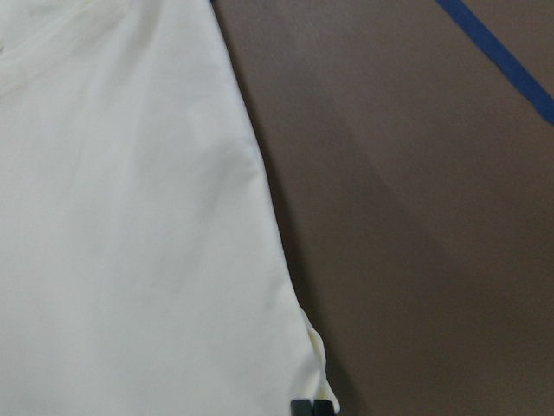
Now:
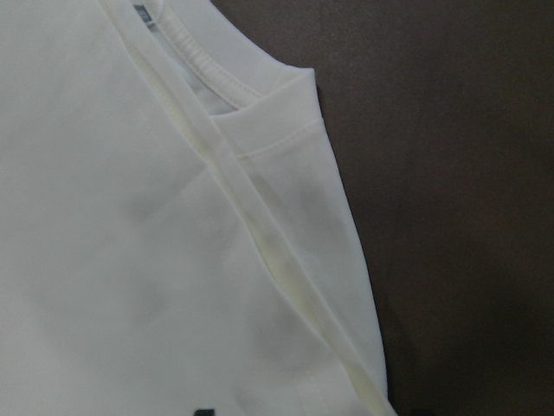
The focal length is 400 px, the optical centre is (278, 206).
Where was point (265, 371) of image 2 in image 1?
out of view
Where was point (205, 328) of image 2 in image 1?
out of view
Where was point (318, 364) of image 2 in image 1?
out of view
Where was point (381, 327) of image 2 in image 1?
out of view
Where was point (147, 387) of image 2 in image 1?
out of view
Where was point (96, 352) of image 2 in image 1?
out of view
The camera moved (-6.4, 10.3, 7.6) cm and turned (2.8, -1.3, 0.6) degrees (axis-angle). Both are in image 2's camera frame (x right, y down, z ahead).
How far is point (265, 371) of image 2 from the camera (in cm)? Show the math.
Match in image 1: out of view, so can't triangulate
Depth by eye ≈ 16.0 cm
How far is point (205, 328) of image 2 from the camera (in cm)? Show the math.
Match in image 1: out of view, so can't triangulate
Depth by eye ≈ 17.0 cm
